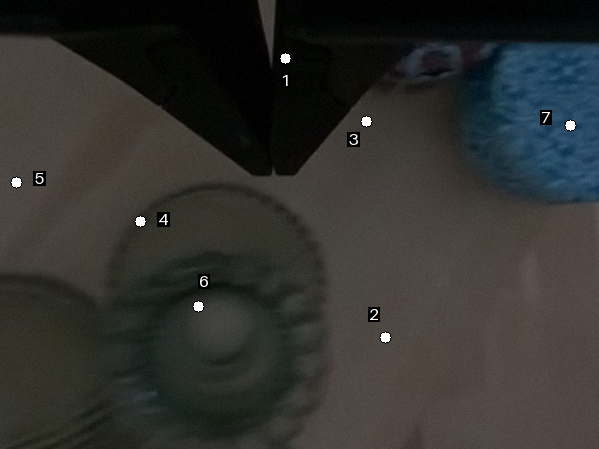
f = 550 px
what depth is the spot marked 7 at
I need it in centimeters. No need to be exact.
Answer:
16 cm
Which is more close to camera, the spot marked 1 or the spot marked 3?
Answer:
The spot marked 1
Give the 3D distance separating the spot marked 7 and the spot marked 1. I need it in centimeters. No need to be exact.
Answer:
13 cm
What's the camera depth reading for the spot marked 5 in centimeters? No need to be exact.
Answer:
18 cm
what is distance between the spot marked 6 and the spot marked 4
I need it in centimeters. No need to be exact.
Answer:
3 cm
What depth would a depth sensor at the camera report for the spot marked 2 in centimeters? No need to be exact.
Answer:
20 cm
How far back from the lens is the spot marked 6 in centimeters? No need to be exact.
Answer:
18 cm
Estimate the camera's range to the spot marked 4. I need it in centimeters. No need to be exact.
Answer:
18 cm
